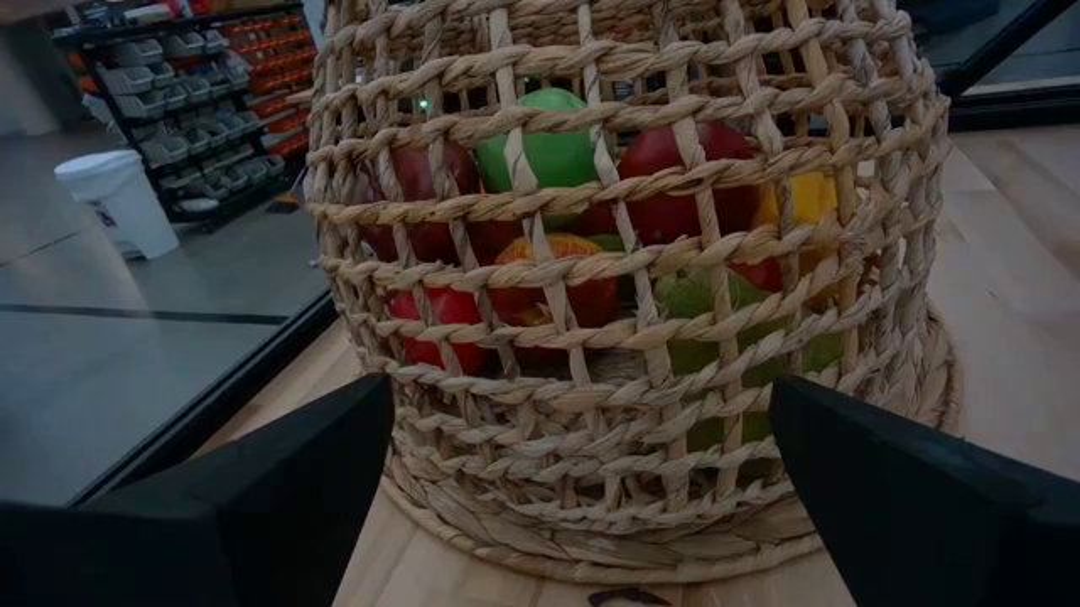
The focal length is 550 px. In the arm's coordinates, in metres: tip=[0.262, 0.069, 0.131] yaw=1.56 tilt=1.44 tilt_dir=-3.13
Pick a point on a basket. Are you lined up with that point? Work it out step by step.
Basket: at (684, 252)
Going straight down, the gripper lands: below the image
Offset right in the image ≈ 0.033 m
Offset up in the image ≈ 0.072 m
Image right, in the arm's axes = (cos(yaw), sin(yaw)) = (cos(1.56), sin(1.56)) = (0.011, 1.000)
Image up, in the arm's axes = (-sin(yaw), cos(yaw)) = (-1.000, 0.011)
Move = offset right × image right + offset up × image up = 0.033 × (0.011, 1.000) + 0.072 × (-1.000, 0.011) = (-0.072, 0.034) m
New position = tip + move = (0.262, 0.069) + (-0.072, 0.034) = (0.190, 0.103) m
Distance to move = √((-0.072)² + 0.034²) = 0.080 m
Lined up (within 0.02 m)? 0.080 ≥ 0.02, so no
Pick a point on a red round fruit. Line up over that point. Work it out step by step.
Red round fruit: at (456, 311)
Going straight down, the gripper lands: below the image
Offset right in the image ≈ -0.048 m
Offset up in the image ≈ 0.093 m
Image right, in the arm's axes = (cos(yaw), sin(yaw)) = (cos(1.56), sin(1.56)) = (0.011, 1.000)
Image up, in the arm's axes = (-sin(yaw), cos(yaw)) = (-1.000, 0.011)
Move = offset right × image right + offset up × image up = -0.048 × (0.011, 1.000) + 0.093 × (-1.000, 0.011) = (-0.094, -0.047) m
New position = tip + move = (0.262, 0.069) + (-0.094, -0.047) = (0.168, 0.022) m
Distance to move = √((-0.094)² + (-0.047)²) = 0.105 m
Lined up already (within 0.02 m)? 0.105 ≥ 0.02, so no
